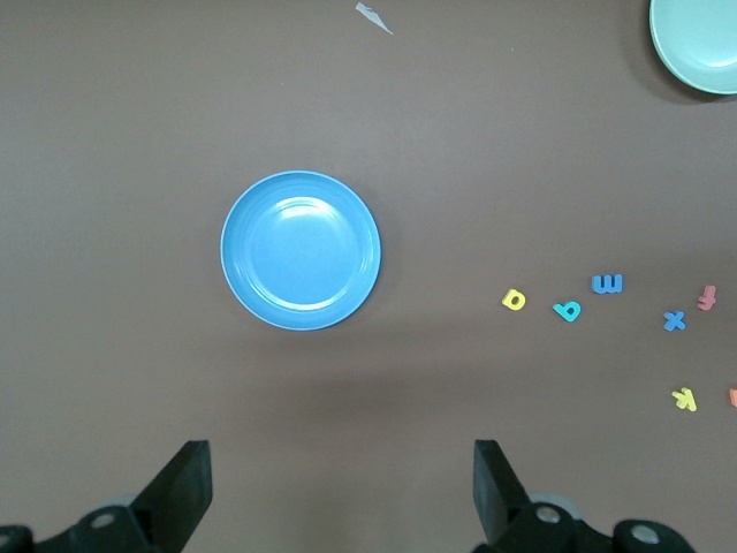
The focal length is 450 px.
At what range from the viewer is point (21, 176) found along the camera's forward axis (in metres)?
0.561

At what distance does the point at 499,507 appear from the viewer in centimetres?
11.9

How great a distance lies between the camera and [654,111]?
55.4 centimetres

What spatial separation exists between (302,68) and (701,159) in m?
0.516

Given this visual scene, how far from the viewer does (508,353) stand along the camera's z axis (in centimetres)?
59.3

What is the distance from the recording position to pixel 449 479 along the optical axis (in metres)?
0.616

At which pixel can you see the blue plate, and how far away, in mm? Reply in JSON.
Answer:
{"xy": [301, 251], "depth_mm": 569}

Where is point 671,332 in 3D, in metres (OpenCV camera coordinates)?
(0.401, 0.068, 0.591)

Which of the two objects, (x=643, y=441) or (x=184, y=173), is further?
(x=643, y=441)

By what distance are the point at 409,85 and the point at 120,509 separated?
0.543 metres

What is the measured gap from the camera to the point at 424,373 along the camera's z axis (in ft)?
1.955

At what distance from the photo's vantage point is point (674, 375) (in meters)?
0.599

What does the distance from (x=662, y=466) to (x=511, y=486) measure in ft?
2.137

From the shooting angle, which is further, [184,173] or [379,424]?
[379,424]

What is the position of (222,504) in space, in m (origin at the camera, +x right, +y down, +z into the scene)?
(-0.209, 0.311, 0.620)

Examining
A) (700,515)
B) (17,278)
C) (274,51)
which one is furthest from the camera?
(700,515)

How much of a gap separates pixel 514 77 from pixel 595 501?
583 mm

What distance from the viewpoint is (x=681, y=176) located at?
1.852ft
